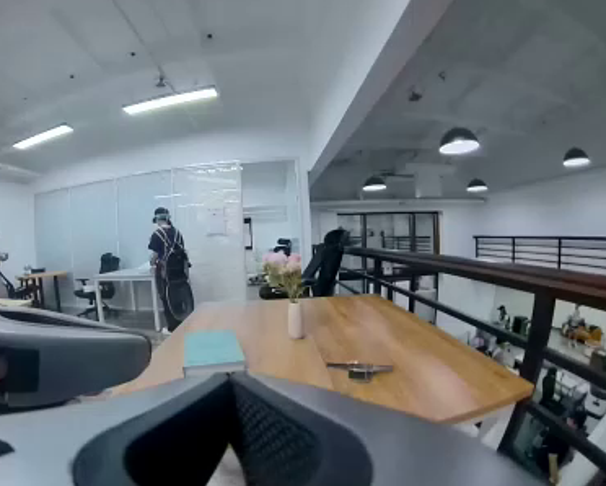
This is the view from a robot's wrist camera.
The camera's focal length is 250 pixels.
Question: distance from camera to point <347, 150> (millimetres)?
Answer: 5571

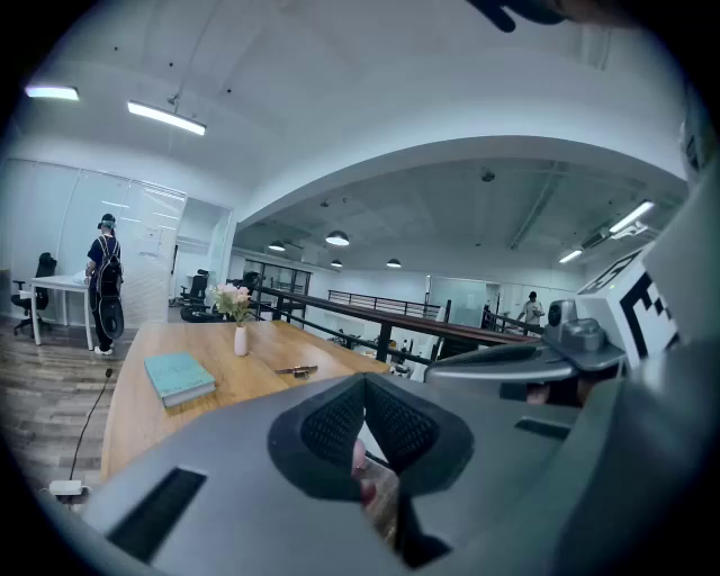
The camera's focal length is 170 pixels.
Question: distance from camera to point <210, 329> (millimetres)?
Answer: 719

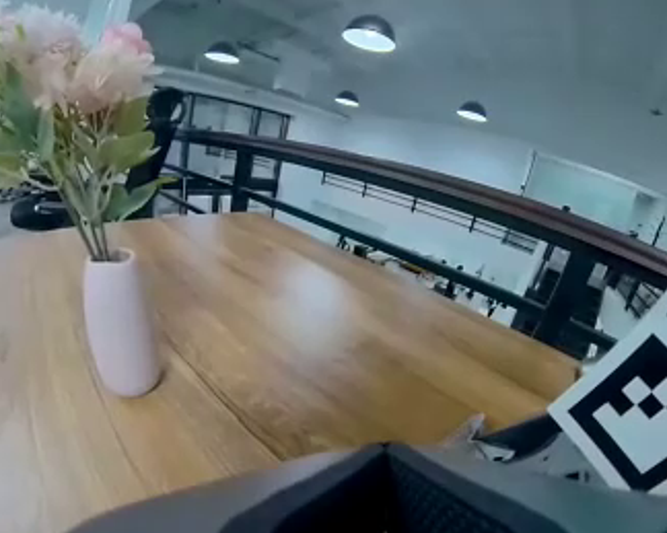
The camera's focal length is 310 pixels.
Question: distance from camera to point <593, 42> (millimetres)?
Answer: 2334

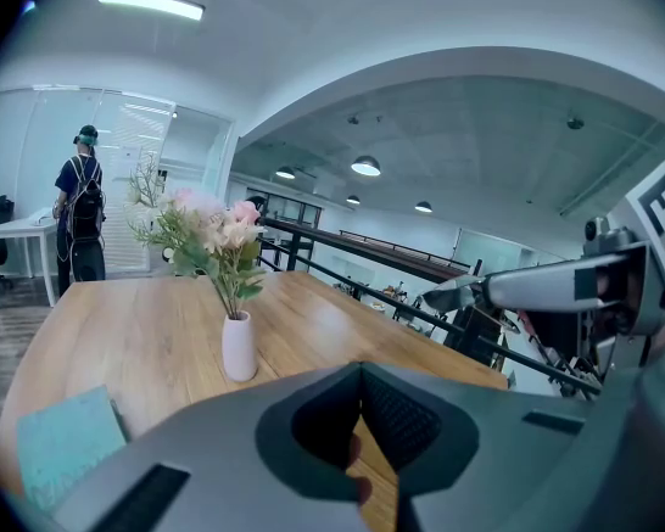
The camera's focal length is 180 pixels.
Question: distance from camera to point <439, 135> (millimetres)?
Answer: 2496

